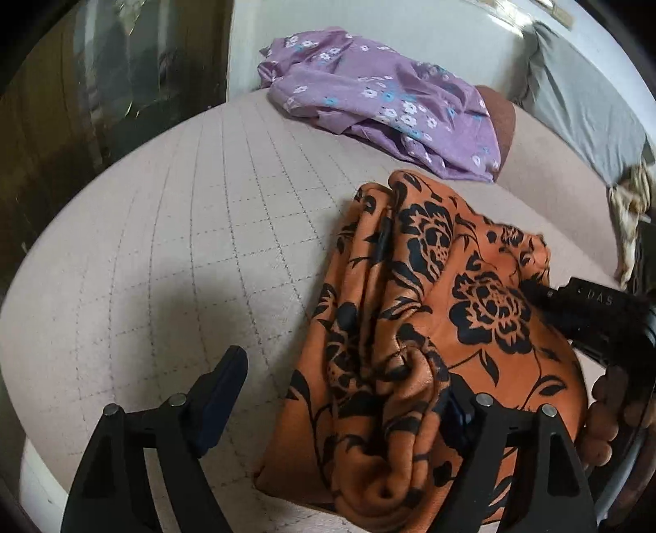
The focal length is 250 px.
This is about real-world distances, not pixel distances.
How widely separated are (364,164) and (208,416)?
320 mm

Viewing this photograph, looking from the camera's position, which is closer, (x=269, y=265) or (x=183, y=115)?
(x=269, y=265)

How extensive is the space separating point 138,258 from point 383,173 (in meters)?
0.290

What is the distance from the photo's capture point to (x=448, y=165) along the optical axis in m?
0.351

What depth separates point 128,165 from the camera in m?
0.233

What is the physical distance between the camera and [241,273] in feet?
0.543

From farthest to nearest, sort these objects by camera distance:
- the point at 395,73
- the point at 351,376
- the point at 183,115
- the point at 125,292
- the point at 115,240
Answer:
1. the point at 183,115
2. the point at 395,73
3. the point at 115,240
4. the point at 125,292
5. the point at 351,376

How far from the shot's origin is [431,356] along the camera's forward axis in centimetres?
8.3

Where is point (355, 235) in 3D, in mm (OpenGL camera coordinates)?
(17, 28, -152)

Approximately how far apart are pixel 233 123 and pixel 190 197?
0.218 m

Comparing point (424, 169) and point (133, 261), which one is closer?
point (133, 261)

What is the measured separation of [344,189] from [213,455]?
0.256 m

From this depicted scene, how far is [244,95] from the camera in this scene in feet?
1.423

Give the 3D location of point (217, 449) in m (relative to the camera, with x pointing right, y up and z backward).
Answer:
(-0.056, -0.085, -0.097)

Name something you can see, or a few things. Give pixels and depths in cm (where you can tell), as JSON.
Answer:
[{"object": "grey pillow", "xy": [582, 110]}, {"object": "beige quilted cushion", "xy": [185, 246], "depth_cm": 16.9}, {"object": "purple floral garment", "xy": [381, 98], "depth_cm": 29.8}, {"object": "crumpled cream cloth", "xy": [632, 205]}]

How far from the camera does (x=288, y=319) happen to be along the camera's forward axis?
0.152 m

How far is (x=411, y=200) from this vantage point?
0.465ft

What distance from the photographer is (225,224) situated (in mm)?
191
